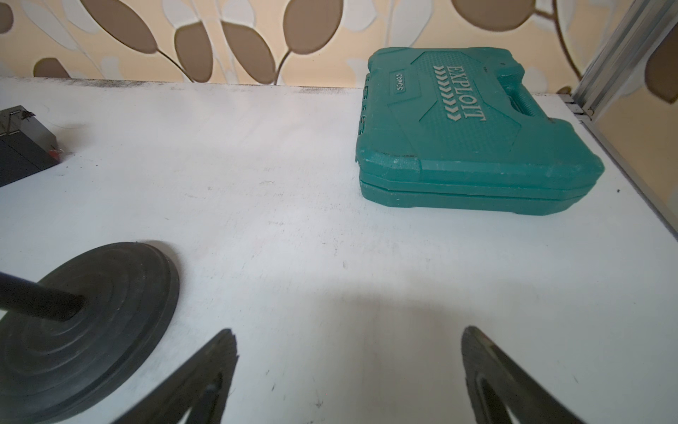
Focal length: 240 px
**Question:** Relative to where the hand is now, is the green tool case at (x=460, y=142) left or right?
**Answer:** right

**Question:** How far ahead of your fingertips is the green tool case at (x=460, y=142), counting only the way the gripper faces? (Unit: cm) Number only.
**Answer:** 14

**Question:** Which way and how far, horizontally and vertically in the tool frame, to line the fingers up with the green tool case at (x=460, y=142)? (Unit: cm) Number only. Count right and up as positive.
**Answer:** 10, 4

